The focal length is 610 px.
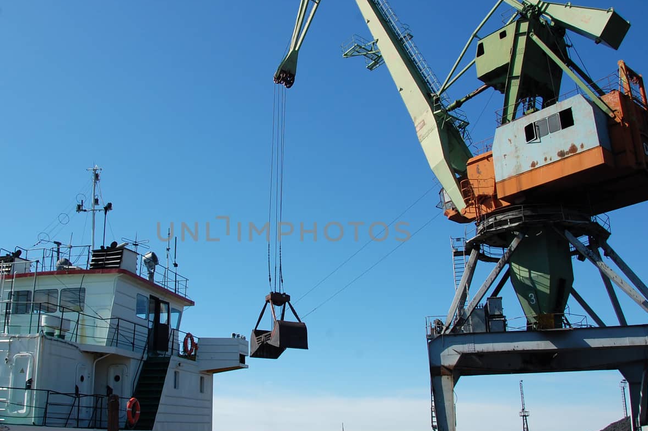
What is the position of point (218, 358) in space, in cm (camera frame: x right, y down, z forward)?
(-372, 505, 2107)

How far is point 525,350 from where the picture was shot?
72.6 ft

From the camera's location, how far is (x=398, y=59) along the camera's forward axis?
29.0m

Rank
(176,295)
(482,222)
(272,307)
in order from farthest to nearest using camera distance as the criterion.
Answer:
(482,222), (176,295), (272,307)

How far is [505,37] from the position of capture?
86.9 ft

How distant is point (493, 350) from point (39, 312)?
15.2m

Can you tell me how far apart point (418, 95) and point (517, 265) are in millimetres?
8837

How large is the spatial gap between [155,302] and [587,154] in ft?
52.5

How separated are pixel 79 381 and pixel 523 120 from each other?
60.3 feet

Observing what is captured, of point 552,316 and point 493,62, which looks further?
point 493,62

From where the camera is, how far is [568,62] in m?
26.7

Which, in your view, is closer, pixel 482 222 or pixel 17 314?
pixel 17 314

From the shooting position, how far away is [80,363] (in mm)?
16625

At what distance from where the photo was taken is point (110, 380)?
1775cm

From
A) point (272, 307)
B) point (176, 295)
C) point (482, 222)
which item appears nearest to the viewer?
point (272, 307)

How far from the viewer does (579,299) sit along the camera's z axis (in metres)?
25.2

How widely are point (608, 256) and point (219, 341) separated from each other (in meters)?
15.3

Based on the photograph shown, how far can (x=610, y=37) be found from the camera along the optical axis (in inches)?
939

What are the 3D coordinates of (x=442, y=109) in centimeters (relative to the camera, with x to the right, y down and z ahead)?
(527, -470, 2764)

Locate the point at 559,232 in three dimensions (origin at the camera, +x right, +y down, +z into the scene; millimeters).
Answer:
(9124, 689, 24288)

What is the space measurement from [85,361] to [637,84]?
2271 cm

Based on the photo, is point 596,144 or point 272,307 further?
point 596,144

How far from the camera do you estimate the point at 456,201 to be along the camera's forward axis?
26.7 metres
